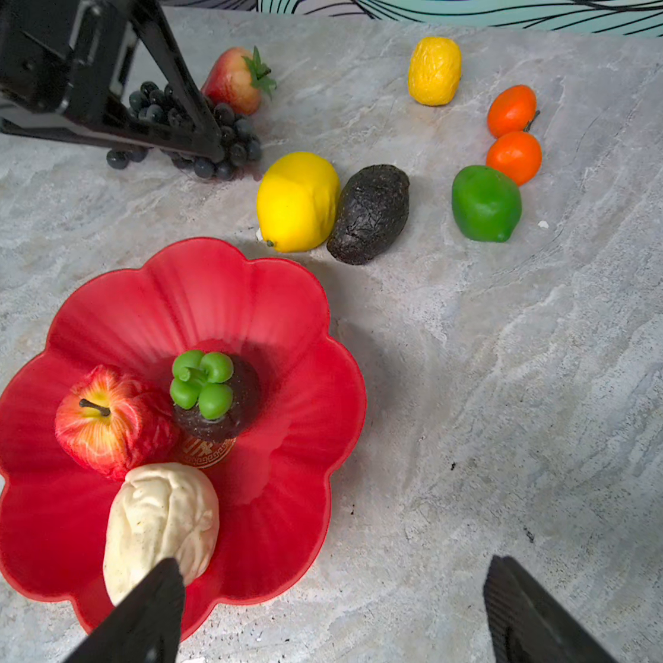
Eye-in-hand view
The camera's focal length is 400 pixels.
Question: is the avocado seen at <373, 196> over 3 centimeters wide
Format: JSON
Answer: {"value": true}

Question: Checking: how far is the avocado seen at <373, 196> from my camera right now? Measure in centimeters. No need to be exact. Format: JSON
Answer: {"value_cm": 31}

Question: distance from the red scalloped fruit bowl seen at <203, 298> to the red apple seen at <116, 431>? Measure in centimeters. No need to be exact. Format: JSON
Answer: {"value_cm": 12}

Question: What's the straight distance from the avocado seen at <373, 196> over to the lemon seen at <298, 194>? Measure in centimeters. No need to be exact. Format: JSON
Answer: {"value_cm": 6}

